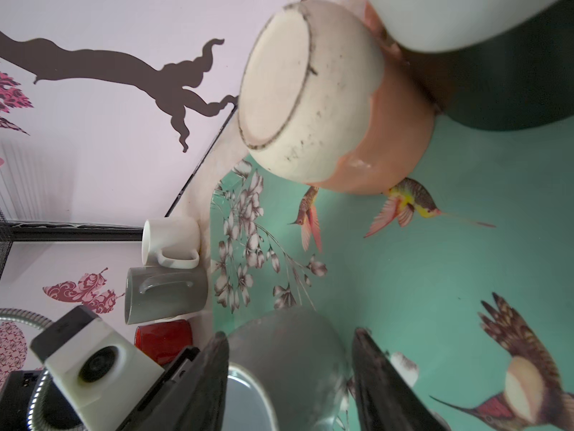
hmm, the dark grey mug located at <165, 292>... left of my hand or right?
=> Left
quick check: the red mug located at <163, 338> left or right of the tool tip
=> Left
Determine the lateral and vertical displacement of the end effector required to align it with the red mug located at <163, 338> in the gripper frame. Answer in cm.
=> Left by 23.1 centimeters, down by 30.6 centimeters
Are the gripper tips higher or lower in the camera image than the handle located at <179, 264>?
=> Lower
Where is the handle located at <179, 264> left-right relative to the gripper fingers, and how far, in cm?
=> Left by 19.0 centimeters
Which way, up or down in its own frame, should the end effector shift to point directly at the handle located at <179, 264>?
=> Down
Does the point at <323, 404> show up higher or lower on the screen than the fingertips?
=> Lower
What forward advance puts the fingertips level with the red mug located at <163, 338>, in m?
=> Approx. 0.227 meters
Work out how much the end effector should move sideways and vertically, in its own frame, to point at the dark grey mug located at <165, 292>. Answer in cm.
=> Left by 19.9 centimeters, down by 19.7 centimeters
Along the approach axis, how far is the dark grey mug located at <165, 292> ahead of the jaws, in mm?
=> Approx. 223 millimeters
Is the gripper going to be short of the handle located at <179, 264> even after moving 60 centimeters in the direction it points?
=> No
